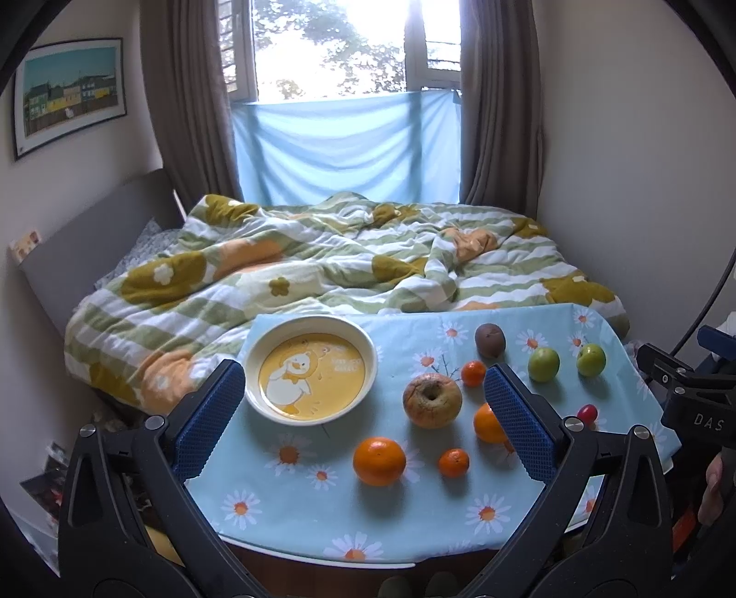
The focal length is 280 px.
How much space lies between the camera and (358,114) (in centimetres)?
137.8

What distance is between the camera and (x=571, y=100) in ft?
2.675

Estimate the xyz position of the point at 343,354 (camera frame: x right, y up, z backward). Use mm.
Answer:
(-36, -114, -433)

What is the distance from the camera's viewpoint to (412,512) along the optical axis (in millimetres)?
236

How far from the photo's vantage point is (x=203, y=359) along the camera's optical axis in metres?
0.660

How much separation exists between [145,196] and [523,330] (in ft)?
5.634

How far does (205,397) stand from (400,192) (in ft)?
5.444

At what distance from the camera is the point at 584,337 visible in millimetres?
412

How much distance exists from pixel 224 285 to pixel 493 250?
0.971 metres

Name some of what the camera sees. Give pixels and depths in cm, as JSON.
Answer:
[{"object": "yellow duck plate", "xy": [311, 369], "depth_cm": 41.1}, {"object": "blue daisy cloth", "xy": [285, 497], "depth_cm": 25.3}, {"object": "wrinkled apple", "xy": [433, 399], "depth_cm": 31.0}]

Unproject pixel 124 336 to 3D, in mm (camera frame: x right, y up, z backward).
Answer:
(-762, -176, -641)

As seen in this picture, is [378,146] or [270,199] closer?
[378,146]

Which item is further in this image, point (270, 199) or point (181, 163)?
point (270, 199)

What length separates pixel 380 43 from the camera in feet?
3.810

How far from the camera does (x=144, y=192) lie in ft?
3.713

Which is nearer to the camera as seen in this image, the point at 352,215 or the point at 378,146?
the point at 352,215

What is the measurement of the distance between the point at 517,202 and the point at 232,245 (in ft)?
4.856

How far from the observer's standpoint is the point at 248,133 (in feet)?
4.603
